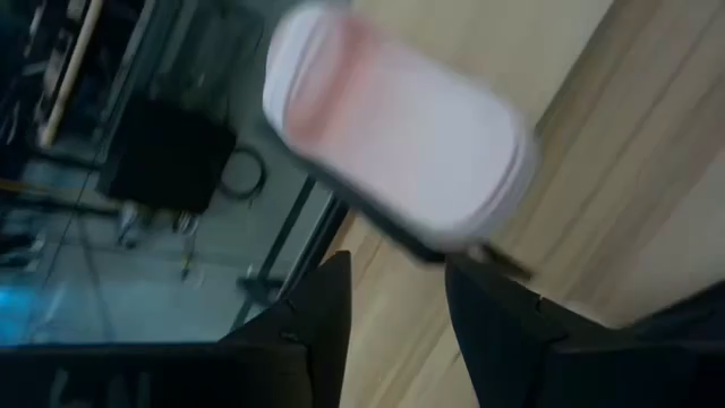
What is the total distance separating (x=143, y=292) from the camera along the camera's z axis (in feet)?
8.810

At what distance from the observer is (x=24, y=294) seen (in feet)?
11.646

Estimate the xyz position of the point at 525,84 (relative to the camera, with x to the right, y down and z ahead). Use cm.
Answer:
(8.8, -6.8, 20.1)

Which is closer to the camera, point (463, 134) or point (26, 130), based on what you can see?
point (463, 134)

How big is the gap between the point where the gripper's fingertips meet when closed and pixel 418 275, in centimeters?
27.8

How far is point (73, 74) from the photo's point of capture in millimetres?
1942

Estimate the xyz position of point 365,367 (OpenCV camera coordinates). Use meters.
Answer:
(0.000, 0.173, 0.395)

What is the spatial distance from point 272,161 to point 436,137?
6.371ft

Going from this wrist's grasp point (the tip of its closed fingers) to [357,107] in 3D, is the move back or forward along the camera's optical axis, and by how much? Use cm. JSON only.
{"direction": "forward", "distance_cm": 12.6}

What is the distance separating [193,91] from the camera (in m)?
2.665

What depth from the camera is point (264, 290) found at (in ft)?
1.585

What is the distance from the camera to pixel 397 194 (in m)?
0.201

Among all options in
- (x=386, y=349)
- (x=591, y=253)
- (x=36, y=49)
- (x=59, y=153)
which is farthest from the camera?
(x=59, y=153)

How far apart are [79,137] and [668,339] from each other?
2.808 m

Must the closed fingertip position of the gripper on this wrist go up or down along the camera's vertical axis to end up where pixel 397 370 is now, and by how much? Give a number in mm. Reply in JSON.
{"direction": "down", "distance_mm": 146}

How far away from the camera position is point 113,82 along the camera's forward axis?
3.053 metres

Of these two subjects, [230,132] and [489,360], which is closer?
[489,360]

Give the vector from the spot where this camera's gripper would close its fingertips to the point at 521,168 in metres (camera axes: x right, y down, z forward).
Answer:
(0.060, -0.037, 0.054)

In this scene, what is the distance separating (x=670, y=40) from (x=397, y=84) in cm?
23.6

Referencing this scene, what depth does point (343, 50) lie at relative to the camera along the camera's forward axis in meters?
0.232

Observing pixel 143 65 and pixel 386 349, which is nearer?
pixel 386 349

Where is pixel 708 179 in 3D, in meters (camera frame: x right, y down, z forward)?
(0.239, -0.019, 0.253)

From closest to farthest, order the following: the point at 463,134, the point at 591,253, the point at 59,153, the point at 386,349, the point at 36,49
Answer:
the point at 463,134, the point at 591,253, the point at 386,349, the point at 36,49, the point at 59,153

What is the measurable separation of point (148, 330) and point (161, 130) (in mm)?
1431

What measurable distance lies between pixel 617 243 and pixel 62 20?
279.7cm

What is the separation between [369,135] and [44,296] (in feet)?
17.087

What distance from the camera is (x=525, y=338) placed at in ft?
0.207
